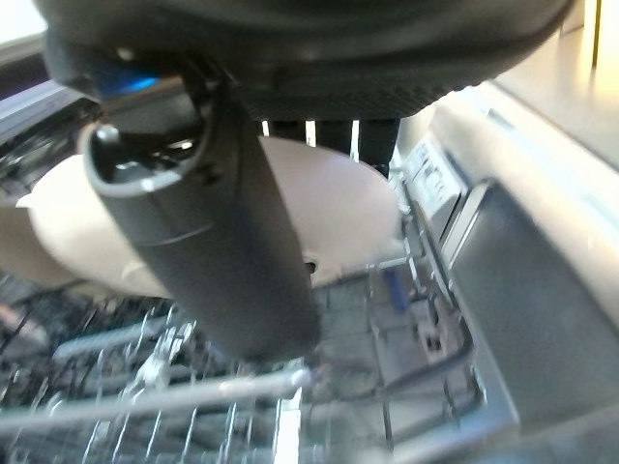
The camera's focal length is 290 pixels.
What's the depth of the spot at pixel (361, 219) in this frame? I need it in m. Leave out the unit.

0.111

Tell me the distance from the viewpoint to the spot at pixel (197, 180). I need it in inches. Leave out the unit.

1.9

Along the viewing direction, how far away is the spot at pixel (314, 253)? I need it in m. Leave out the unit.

0.111

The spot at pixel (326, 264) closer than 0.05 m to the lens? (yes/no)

No.

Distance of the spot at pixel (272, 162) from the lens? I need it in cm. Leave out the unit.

10.1

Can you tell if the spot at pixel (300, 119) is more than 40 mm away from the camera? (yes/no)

Yes.

